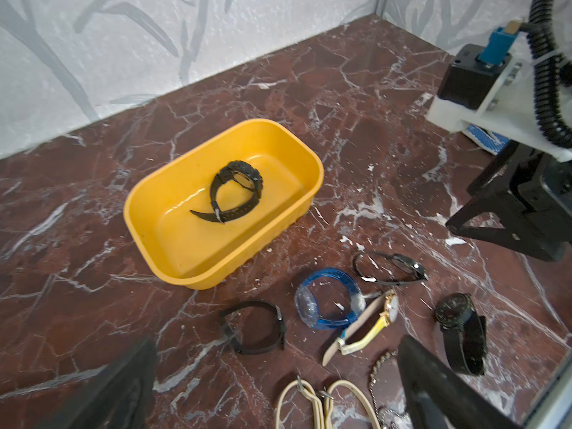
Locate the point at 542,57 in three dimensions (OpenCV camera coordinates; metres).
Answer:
(0.149, -0.086, 0.144)

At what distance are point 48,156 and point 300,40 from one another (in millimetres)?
607

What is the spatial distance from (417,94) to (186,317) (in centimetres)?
57.8

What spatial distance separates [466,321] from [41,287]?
52.5 cm

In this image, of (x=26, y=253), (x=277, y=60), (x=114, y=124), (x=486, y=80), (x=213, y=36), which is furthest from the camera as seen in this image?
(x=277, y=60)

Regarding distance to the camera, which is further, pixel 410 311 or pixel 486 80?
pixel 410 311

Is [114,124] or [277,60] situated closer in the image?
[114,124]

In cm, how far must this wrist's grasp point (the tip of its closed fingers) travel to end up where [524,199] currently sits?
18.2

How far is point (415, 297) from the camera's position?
0.31m

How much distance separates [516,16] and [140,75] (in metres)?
0.80

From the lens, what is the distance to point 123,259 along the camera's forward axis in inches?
12.85

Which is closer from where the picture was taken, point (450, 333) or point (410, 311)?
point (450, 333)

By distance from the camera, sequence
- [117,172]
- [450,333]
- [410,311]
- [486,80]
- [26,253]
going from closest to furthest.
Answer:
1. [486,80]
2. [450,333]
3. [410,311]
4. [26,253]
5. [117,172]

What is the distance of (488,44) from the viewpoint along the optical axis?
160 millimetres

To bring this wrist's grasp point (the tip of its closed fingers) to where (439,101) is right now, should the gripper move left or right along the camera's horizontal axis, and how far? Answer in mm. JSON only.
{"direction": "right", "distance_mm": 122}

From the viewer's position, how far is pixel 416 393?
3.34 inches

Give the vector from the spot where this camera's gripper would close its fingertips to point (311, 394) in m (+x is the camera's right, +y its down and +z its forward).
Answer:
(0.028, 0.118, 0.144)

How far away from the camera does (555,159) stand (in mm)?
157

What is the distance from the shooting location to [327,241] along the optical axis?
1.130ft

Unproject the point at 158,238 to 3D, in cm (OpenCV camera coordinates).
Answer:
(-17.9, 3.2, 33.1)

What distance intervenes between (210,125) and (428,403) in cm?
48.0

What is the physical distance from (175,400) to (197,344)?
5.2cm

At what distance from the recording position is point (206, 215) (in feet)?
1.13

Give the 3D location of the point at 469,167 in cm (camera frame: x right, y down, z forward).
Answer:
(30.9, -7.4, 41.4)

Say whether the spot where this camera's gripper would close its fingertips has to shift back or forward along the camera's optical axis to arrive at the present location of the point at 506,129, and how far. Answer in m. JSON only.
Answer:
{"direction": "forward", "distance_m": 0.072}

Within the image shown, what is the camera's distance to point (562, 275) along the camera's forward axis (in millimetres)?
323

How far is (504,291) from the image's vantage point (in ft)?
1.03
